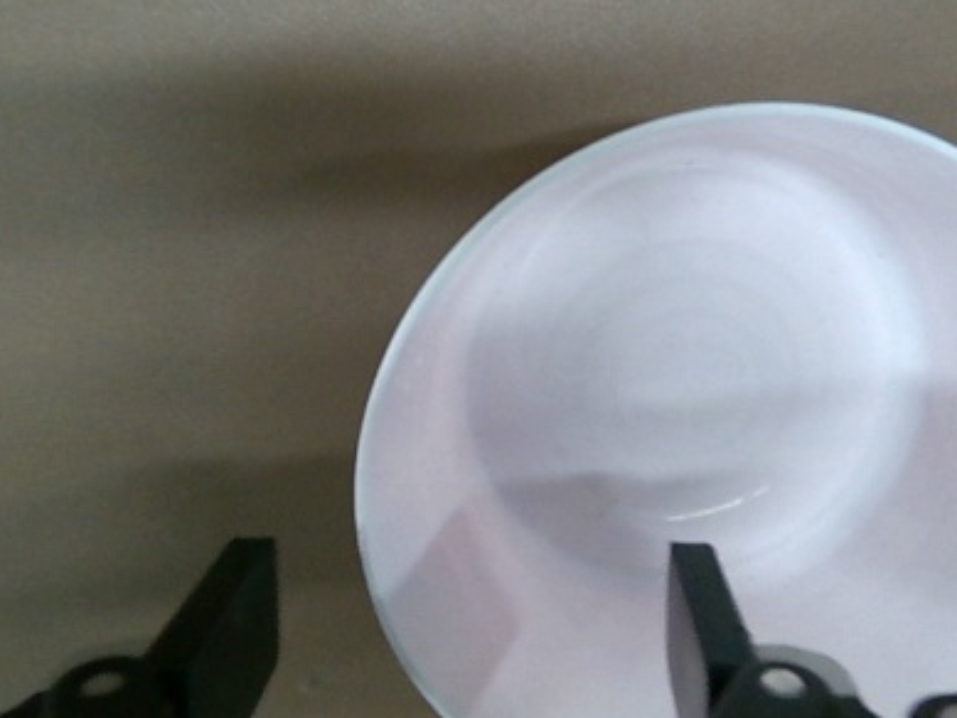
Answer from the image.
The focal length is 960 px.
[INFO] gripper advance to level with the pink bowl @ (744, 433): 2.6 centimetres
[INFO] gripper centering move for the pink bowl: 5.2 centimetres to the right; 1.8 centimetres up
